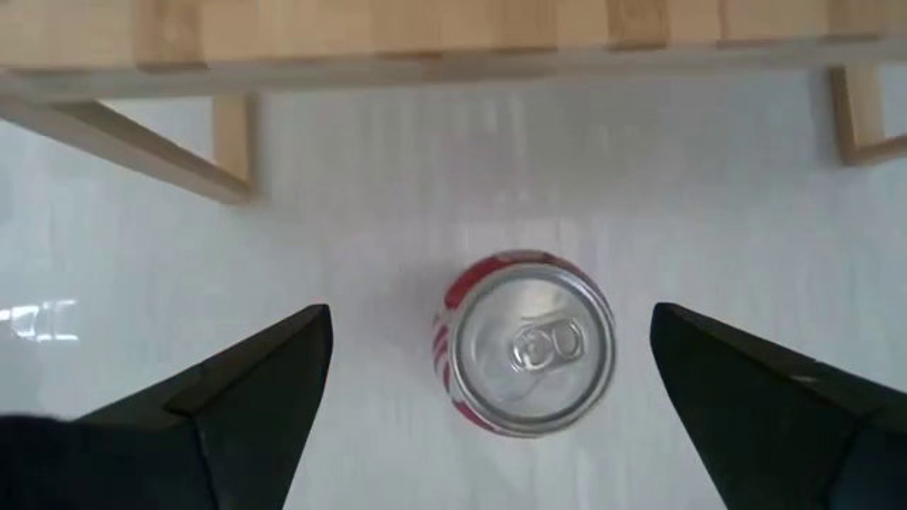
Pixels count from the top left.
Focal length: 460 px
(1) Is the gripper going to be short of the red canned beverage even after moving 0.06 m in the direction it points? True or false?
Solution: false
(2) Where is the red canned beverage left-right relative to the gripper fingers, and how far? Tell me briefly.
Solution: About 0.013 m to the right.
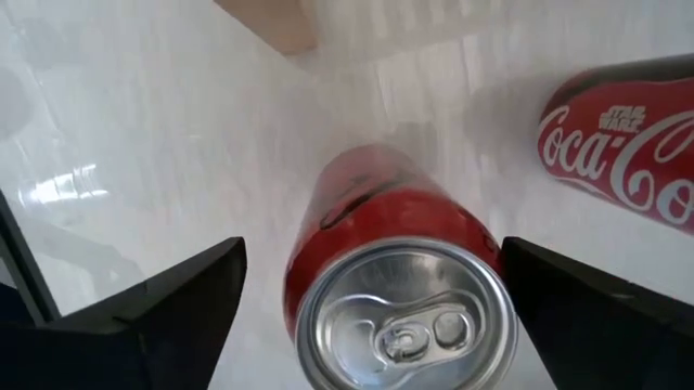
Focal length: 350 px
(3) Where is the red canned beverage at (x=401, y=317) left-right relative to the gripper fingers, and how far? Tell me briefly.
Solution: About 0.004 m to the right.
